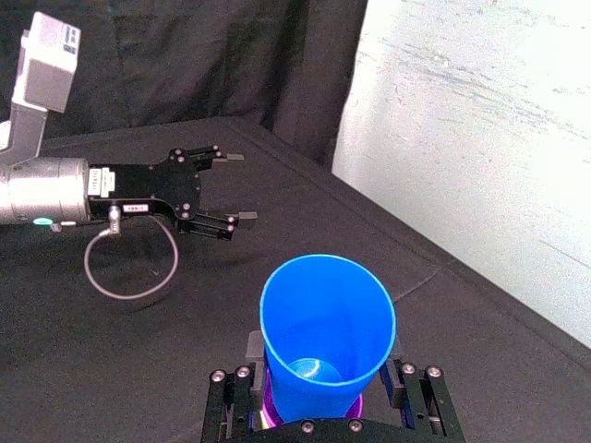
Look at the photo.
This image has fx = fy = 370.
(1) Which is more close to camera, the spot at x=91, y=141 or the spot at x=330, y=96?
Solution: spot at x=91, y=141
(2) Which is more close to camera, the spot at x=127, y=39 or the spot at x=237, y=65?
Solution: spot at x=127, y=39
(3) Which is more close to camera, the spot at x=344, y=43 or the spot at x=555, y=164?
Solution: spot at x=555, y=164
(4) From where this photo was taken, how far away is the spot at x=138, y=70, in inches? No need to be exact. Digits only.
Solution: 26
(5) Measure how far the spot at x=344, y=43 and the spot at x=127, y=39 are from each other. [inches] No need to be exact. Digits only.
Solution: 16
